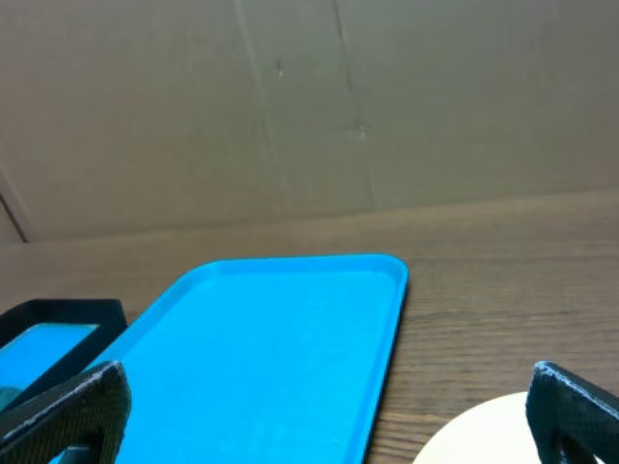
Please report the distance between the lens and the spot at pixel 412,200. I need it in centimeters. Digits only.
60.6
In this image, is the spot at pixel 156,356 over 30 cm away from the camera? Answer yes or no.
Yes
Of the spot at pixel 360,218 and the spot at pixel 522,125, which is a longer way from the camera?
spot at pixel 360,218
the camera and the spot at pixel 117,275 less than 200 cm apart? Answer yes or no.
Yes
